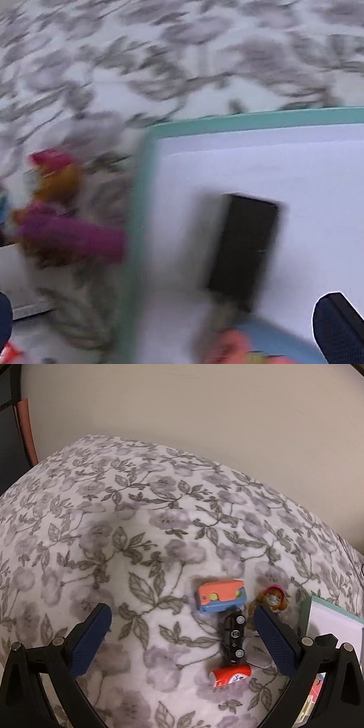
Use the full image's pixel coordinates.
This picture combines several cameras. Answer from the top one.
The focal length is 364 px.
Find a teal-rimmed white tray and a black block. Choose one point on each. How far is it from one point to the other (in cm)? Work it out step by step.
Teal-rimmed white tray: pixel (341, 124), depth ≈ 21.4 cm
Black block: pixel (242, 249), depth ≈ 16.6 cm
Difference across the image ≈ 10.6 cm
Depth difference = 21.4 − 16.6 = 4.8 cm
Distance = √(difference across the image² + depth difference²) = √(10.6² + 4.8²) = 11.6 cm
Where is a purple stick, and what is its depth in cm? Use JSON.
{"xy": [72, 235], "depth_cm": 21.4}
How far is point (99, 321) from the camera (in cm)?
20.6
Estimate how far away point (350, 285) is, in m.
0.18
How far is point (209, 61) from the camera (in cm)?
29.7
